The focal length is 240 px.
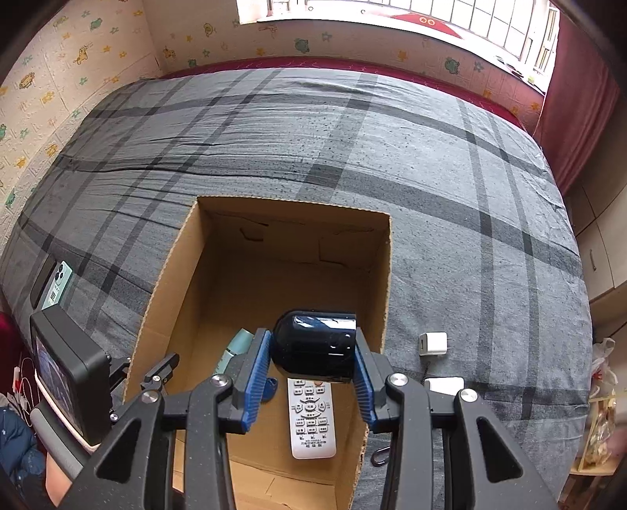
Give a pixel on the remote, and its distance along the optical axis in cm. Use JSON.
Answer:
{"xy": [312, 420], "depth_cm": 22.1}

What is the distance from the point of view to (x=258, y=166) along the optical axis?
0.42m

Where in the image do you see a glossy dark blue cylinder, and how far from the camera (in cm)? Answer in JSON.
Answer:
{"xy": [316, 345], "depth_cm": 10.1}

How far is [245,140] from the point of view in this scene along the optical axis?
18.30 inches

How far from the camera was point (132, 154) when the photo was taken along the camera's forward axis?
19.50 inches

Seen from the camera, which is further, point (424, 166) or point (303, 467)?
point (424, 166)

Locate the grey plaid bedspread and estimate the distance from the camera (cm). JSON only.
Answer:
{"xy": [470, 235], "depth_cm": 33.6}

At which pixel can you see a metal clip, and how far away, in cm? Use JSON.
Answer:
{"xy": [378, 457], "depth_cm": 21.6}

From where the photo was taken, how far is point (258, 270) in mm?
324

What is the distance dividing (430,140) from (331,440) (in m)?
0.59

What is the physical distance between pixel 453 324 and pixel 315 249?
0.699ft

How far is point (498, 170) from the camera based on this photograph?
1.341ft

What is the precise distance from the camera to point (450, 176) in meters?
0.39

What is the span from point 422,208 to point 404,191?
44 millimetres

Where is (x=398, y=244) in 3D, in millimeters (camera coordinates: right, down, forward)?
(130, -40, 334)

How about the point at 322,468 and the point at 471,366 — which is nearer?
the point at 322,468

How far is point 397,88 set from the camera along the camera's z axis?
20.73 inches

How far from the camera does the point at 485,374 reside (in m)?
0.24

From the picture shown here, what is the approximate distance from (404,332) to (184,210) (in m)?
0.41

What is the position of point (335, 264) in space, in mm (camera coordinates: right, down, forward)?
(35, -10, 314)

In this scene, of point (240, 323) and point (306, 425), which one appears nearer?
point (306, 425)

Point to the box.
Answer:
(384, 275)
